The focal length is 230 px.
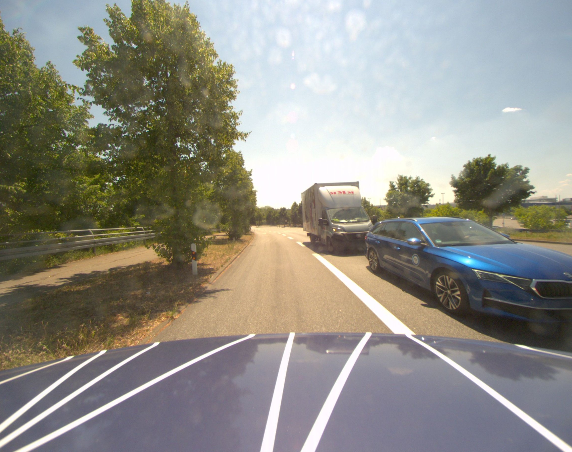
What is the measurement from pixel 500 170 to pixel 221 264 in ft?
101

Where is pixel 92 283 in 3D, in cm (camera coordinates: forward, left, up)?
(603, 499, -148)

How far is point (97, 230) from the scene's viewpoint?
12.0m

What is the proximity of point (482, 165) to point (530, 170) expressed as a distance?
4.30 meters

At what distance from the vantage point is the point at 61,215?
821cm

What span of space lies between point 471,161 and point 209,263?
3118 cm

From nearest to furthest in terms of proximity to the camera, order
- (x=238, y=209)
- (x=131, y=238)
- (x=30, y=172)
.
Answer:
1. (x=30, y=172)
2. (x=131, y=238)
3. (x=238, y=209)

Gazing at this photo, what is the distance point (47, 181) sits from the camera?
7279 millimetres

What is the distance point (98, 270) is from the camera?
7.72 meters

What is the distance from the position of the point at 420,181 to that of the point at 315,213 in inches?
1208

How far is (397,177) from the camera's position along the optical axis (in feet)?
120

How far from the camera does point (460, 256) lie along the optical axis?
142 inches

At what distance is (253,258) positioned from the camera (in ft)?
33.1

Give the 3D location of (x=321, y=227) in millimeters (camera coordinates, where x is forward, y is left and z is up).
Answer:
(9926, -1575, -49)

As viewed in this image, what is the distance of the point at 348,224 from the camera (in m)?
9.72

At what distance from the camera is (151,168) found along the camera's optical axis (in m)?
6.43

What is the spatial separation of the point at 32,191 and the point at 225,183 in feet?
36.1

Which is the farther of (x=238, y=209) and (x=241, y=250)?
(x=238, y=209)

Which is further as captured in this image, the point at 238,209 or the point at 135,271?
the point at 238,209

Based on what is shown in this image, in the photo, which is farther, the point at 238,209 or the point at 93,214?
the point at 238,209

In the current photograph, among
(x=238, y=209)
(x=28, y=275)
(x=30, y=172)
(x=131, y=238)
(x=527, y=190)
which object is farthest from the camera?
(x=527, y=190)

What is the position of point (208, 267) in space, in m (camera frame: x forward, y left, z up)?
(7.97, 2.69, -1.45)

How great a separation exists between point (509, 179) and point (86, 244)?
35.3 metres
